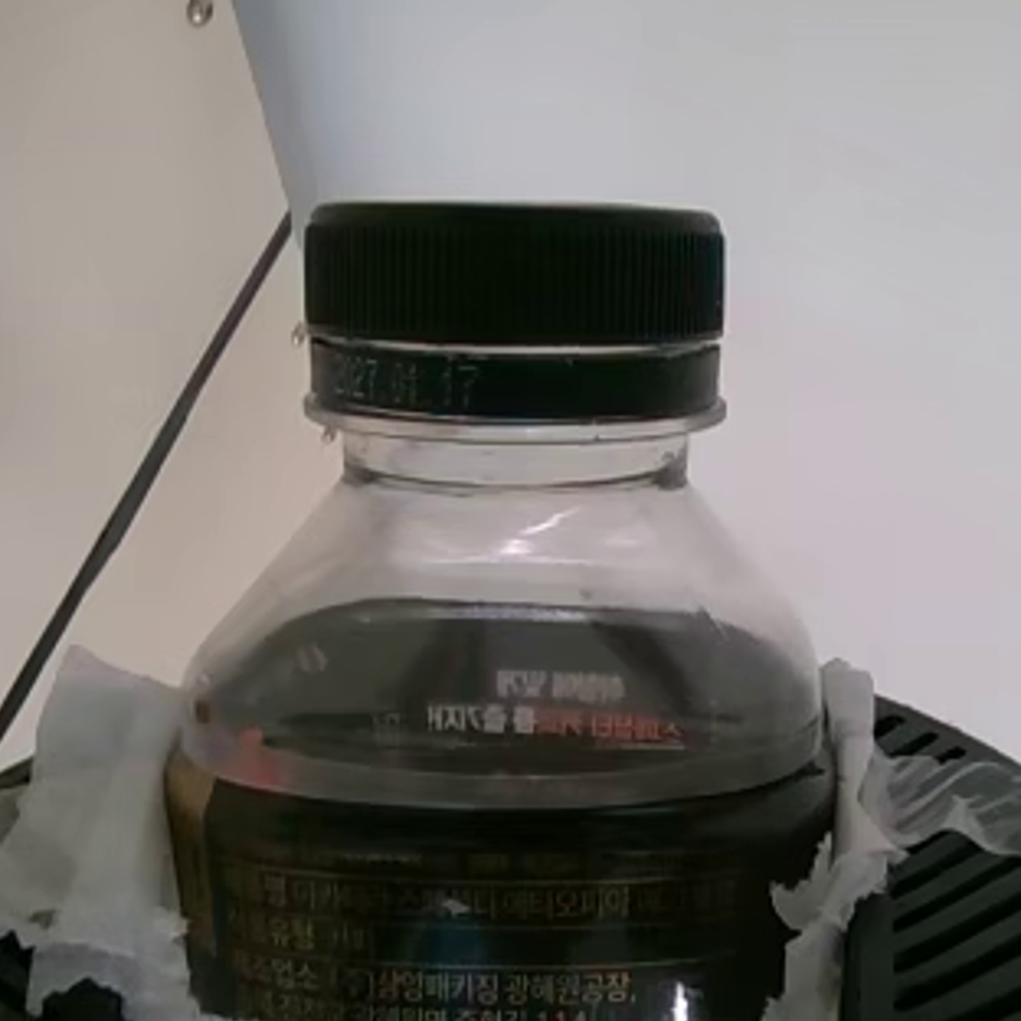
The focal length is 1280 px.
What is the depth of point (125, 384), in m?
0.530
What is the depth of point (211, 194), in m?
0.524
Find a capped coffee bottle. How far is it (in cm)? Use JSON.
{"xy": [479, 989], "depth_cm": 9.4}
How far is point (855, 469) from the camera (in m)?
0.632
